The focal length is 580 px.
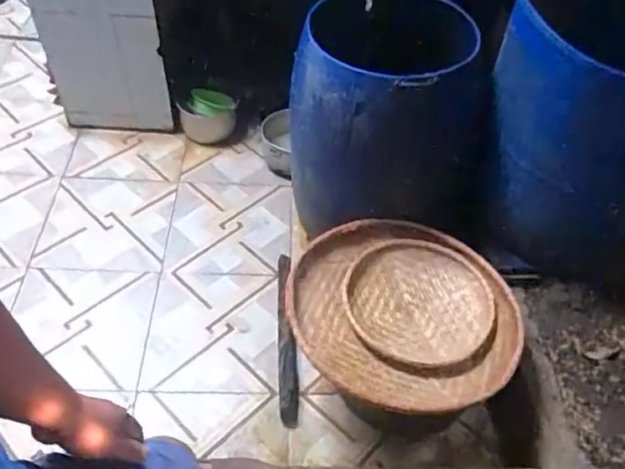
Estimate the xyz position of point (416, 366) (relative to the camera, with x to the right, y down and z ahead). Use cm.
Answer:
(24.0, 30.4, 133.3)

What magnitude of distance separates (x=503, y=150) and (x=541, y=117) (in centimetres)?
12.3

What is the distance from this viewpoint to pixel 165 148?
2148 millimetres

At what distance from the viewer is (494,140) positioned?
135.0 centimetres

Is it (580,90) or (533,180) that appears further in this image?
(533,180)

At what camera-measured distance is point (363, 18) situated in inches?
62.72

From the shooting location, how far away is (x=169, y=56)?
6.548 ft

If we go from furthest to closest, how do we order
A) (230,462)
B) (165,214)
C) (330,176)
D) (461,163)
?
(165,214) > (330,176) > (461,163) > (230,462)

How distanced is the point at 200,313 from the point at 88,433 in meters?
1.194

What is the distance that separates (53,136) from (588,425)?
1.976 m

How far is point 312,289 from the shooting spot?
4.894 feet

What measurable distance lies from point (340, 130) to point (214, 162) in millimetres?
871

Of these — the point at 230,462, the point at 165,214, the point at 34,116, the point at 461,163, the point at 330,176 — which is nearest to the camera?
the point at 230,462

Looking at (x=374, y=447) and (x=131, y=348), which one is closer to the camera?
(x=374, y=447)

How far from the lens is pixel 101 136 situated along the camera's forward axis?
2.155 m

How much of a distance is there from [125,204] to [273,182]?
524mm

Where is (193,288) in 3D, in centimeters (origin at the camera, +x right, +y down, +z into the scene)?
(-37.4, 16.9, 181.3)

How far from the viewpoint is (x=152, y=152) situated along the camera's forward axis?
212.4 centimetres

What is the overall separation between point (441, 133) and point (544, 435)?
76.2 cm

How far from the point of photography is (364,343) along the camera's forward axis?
136.2 centimetres

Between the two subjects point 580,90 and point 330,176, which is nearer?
point 580,90

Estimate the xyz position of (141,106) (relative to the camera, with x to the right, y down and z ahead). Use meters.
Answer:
(-0.622, -0.464, 2.100)

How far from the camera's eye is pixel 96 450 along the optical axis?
589 mm
